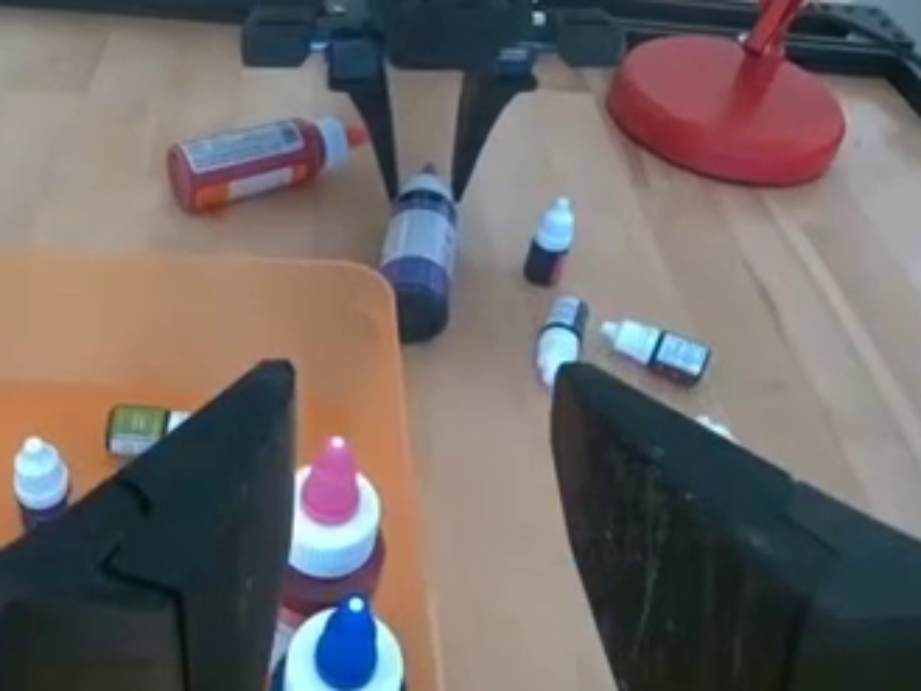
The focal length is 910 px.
Determine whether the bottle at (228, 166) is within 6.1 in of the end-effector fingertips. Return a boolean. Answer: false
